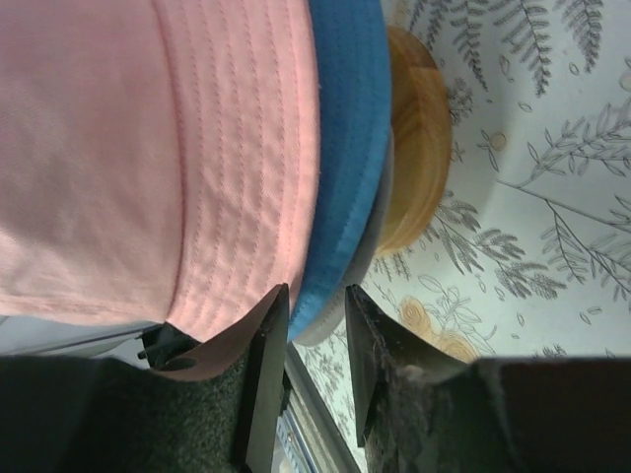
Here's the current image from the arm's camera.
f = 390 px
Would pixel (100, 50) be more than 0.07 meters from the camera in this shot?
yes
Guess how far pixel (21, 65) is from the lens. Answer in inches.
4.8 inches
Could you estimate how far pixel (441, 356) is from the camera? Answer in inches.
3.1 inches
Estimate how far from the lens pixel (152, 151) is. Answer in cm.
13.9 centimeters
